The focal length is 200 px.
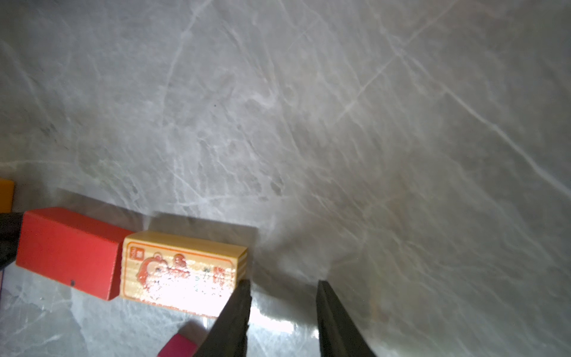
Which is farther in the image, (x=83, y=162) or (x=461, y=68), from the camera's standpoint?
(x=83, y=162)

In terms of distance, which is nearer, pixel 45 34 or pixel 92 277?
pixel 92 277

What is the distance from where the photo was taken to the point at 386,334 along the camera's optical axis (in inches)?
3.84

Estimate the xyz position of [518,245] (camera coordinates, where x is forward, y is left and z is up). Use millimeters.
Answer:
(90, -105, -28)

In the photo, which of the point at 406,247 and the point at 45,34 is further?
the point at 45,34

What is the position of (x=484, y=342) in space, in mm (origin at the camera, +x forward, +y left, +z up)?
(92, -92, -70)

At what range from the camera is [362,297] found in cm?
9.9

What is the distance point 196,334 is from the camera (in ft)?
0.36

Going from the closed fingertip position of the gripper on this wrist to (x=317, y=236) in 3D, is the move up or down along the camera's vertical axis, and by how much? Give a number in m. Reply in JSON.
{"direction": "up", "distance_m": 0.023}

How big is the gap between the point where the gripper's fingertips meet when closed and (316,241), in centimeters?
2.7

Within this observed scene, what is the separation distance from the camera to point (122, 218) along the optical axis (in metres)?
0.12

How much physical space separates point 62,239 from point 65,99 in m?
0.08

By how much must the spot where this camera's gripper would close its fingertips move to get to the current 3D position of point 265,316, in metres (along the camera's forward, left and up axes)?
(0.010, 0.010, -0.017)

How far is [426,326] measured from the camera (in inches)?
3.74

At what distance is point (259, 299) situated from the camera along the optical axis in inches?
4.17

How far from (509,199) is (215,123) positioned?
0.14 metres

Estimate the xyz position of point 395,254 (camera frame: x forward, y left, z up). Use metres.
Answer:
(0.097, -0.054, -0.035)

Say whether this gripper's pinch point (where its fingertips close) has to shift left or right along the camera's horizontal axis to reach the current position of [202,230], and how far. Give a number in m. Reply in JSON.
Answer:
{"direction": "left", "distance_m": 0.045}

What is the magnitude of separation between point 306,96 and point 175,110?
0.07m

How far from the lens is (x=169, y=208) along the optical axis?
4.43 inches

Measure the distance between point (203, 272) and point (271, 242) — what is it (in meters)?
0.04

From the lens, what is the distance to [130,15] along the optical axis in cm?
11.6

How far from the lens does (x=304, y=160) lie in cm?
10.2

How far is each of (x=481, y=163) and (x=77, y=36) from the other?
22.8 centimetres

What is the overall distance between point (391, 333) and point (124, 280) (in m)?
0.13
